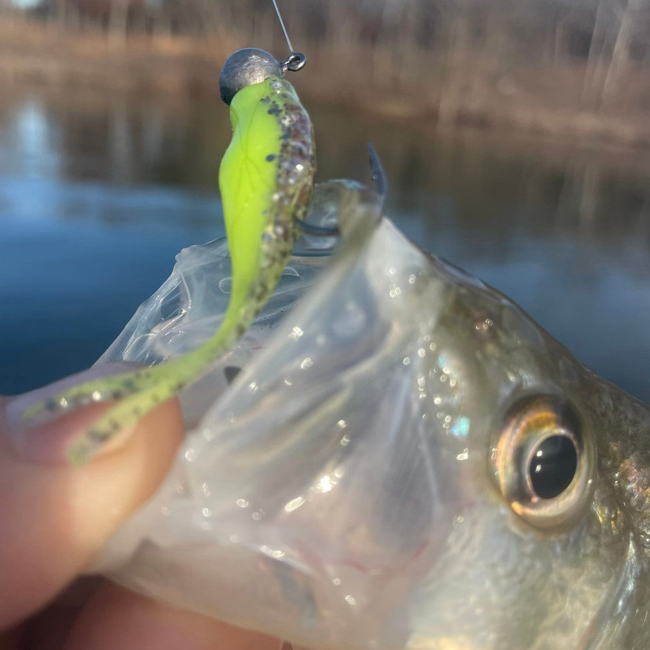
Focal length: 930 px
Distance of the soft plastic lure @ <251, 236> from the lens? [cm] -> 9.3cm or so.
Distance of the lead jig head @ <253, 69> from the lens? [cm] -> 10.6cm or so.
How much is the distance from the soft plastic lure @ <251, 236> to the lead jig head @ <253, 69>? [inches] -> 0.9in or so.
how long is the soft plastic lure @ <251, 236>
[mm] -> 47mm or so.
